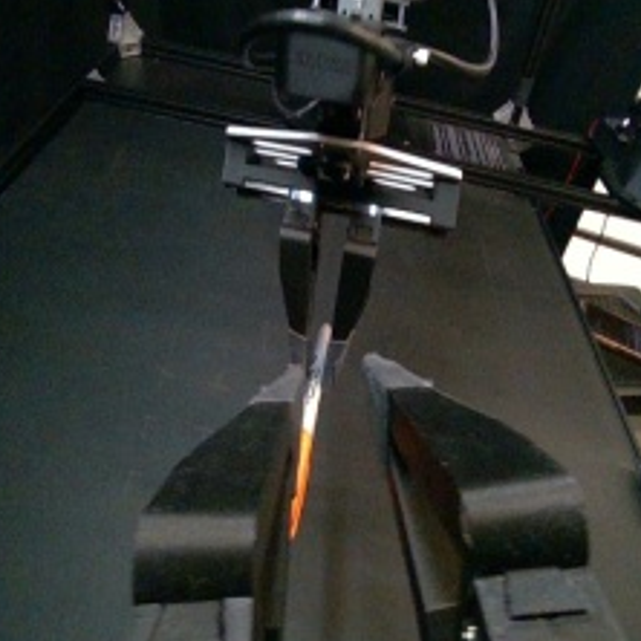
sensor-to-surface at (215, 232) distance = 22.3in
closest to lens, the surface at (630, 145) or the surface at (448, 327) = the surface at (448, 327)
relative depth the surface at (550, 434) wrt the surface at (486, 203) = -9.8in
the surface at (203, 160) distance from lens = 26.0in
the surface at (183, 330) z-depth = 18.4in
